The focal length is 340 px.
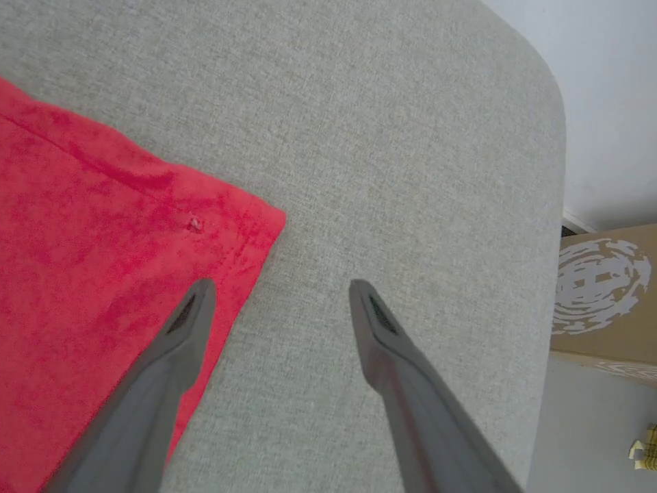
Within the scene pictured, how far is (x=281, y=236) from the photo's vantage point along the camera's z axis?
16.2cm

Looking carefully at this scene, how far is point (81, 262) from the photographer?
4.64 inches

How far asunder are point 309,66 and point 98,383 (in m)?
0.18

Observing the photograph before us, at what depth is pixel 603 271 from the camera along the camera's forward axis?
68.6 centimetres

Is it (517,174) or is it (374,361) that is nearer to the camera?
(374,361)

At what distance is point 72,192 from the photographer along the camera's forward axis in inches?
4.72

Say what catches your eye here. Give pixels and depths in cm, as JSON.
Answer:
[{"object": "cardboard box", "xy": [635, 294], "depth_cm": 62.5}]

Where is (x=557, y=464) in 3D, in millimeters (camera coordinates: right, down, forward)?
(509, 485, 759)

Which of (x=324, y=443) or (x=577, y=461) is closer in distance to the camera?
(x=324, y=443)

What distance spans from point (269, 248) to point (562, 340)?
761mm

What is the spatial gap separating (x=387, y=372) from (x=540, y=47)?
0.53m

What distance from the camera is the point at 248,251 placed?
0.15 metres

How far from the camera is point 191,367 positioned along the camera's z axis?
0.08 metres

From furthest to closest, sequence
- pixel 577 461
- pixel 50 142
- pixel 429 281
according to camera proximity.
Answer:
1. pixel 577 461
2. pixel 429 281
3. pixel 50 142

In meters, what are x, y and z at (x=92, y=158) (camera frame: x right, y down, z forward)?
(-0.093, -0.035, 0.125)

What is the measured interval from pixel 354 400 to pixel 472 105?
21.1 cm

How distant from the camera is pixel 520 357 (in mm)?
231

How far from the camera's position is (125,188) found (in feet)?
0.42
